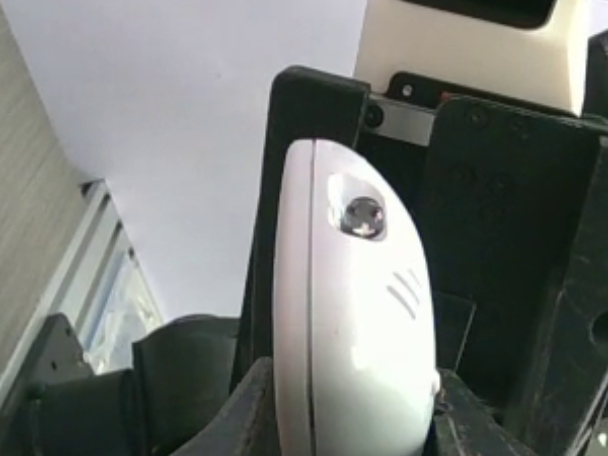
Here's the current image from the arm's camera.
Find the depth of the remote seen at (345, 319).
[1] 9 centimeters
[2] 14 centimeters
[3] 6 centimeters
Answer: 1
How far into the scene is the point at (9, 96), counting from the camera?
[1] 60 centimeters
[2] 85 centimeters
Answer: 1
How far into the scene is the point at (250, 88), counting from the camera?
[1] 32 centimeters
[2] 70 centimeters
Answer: 2
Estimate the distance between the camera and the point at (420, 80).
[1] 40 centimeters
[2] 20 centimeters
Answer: 2
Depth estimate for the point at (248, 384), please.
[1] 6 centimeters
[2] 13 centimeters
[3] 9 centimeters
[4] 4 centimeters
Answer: 2
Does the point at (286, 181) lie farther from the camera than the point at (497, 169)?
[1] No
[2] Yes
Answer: 1
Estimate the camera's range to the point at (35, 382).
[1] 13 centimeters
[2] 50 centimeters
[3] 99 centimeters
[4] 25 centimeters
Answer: 2
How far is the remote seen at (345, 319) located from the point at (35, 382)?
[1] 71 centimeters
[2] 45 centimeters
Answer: 2
